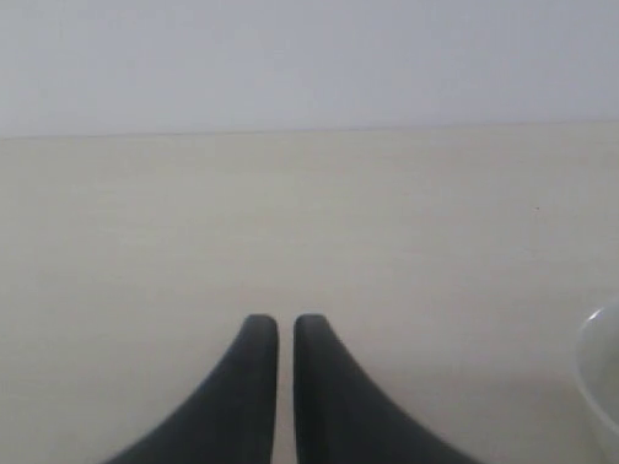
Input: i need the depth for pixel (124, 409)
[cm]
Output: 36.0
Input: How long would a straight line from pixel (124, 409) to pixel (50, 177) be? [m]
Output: 0.360
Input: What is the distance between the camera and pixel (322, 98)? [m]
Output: 0.676
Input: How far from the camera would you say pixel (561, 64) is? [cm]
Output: 63.6
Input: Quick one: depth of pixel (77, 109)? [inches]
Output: 27.8
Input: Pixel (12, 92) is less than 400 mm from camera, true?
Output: no
